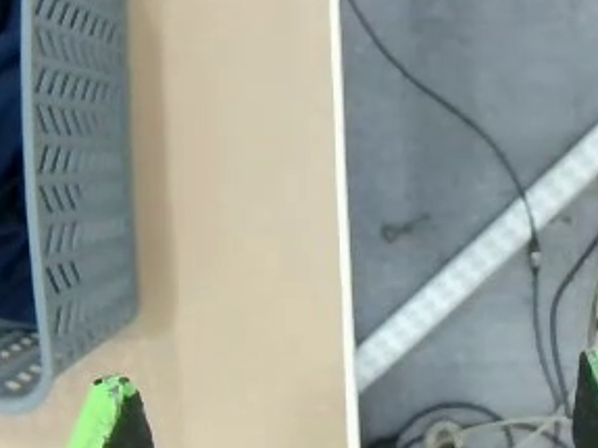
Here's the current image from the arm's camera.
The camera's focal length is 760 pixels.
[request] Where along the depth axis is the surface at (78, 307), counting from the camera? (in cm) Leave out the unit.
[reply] 34.6
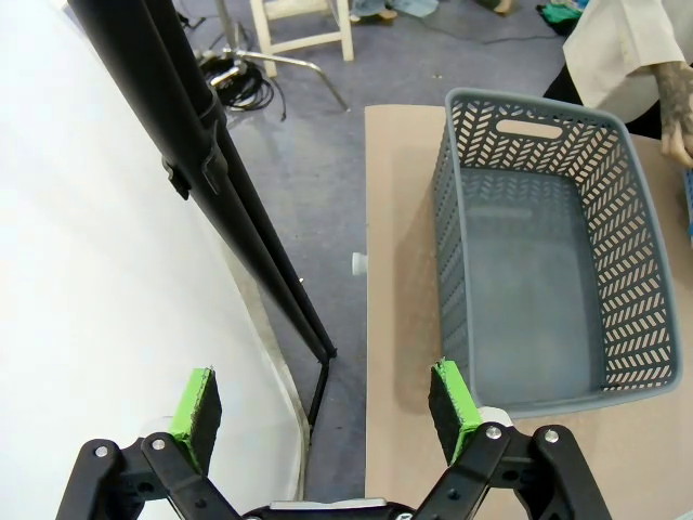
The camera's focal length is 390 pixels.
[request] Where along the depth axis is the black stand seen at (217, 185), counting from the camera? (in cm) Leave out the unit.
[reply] 20.5
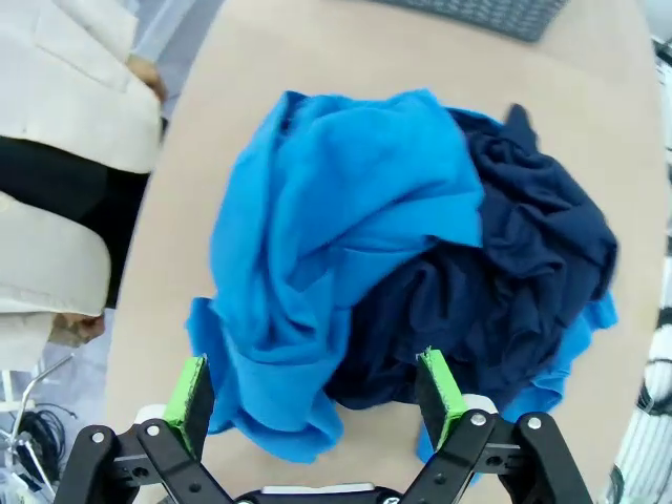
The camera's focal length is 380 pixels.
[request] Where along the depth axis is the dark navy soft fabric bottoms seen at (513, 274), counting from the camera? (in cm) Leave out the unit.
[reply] 22.0
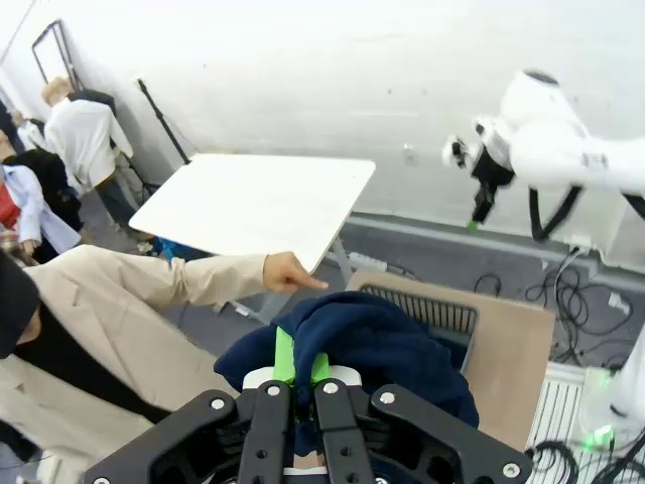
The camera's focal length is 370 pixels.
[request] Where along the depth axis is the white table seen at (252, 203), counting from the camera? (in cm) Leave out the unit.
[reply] 146.1
